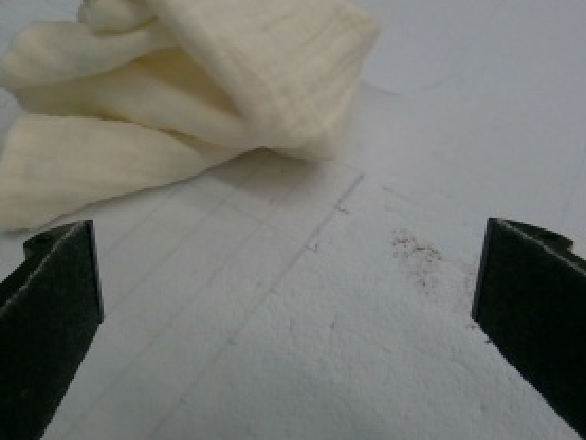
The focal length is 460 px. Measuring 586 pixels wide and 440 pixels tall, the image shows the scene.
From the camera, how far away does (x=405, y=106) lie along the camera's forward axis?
239 mm

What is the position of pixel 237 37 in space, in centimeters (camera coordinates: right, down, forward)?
(-2.0, -6.4, 16.0)

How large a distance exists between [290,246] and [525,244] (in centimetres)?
9.8

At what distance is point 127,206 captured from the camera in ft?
0.600

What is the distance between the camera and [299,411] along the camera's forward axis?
0.441ft

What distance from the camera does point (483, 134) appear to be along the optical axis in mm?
228

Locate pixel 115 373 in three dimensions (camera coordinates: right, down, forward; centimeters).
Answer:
(-5.5, 4.8, 13.6)

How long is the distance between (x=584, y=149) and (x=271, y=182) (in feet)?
0.471

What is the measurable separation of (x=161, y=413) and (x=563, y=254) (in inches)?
4.28

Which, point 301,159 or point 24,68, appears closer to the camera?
point 24,68

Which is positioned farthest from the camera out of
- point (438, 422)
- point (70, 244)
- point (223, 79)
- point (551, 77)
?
point (551, 77)

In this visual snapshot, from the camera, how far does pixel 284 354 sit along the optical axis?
14.6cm

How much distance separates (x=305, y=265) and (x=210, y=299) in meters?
0.037

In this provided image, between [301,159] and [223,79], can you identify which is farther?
[301,159]

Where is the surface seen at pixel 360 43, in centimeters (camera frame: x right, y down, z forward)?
(2.9, -7.6, 20.4)

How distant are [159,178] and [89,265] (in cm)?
10.0

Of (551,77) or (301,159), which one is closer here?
(301,159)

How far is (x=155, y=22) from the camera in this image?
158 millimetres

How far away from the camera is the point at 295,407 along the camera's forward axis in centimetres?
13.5

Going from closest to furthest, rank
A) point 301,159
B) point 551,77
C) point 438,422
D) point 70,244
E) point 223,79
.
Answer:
point 70,244
point 438,422
point 223,79
point 301,159
point 551,77

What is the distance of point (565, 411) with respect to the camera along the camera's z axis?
7.9cm

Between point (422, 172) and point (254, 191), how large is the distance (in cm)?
7.3

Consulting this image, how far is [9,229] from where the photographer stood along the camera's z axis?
0.550 feet
